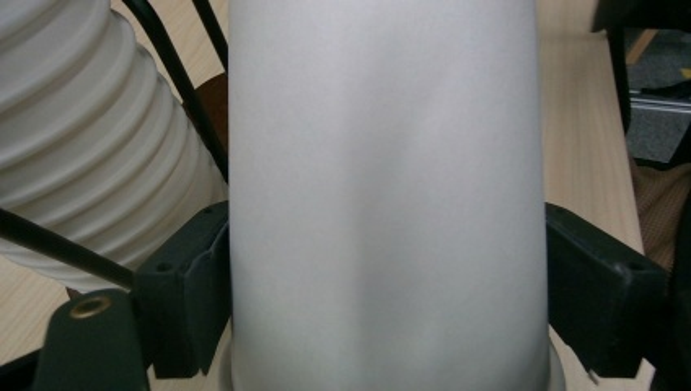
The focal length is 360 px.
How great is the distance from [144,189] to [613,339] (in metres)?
0.14

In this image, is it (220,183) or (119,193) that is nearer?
(119,193)

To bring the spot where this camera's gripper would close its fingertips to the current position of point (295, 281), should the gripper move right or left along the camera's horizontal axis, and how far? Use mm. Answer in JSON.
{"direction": "left", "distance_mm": 18}

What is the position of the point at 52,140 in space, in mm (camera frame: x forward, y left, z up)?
(94, 78, 15)

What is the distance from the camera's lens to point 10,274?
201 millimetres

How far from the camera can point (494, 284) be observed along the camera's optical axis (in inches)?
2.15

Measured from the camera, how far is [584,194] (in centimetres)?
20.3

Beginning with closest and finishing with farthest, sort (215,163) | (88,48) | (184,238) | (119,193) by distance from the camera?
1. (184,238)
2. (88,48)
3. (119,193)
4. (215,163)

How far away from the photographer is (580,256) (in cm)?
6.2

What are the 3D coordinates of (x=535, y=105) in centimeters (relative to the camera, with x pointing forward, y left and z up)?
(6.0, -3.2, 1.6)

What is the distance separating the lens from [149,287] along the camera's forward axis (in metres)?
0.06

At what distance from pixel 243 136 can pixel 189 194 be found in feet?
0.32

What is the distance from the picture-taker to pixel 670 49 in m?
1.13

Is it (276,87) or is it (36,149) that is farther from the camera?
(36,149)

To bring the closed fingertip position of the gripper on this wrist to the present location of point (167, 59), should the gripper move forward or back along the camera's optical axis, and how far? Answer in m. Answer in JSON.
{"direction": "forward", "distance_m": 0.019}

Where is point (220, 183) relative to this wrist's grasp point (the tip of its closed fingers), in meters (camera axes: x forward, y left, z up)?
(0.065, 0.073, 0.014)

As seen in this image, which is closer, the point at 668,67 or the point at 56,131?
the point at 56,131

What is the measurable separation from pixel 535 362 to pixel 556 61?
0.930ft

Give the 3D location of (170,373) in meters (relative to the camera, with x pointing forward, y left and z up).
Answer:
(0.068, 0.034, -0.035)

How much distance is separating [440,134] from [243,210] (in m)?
0.04

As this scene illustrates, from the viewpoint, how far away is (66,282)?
144 millimetres

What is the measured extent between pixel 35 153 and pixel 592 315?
13.5cm

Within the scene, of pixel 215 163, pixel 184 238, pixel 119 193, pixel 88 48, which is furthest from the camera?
pixel 215 163

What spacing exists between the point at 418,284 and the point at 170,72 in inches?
5.15

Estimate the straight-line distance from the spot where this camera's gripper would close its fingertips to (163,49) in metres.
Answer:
0.10

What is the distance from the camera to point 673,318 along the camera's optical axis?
0.173 feet

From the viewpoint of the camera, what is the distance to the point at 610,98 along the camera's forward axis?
24.6 centimetres
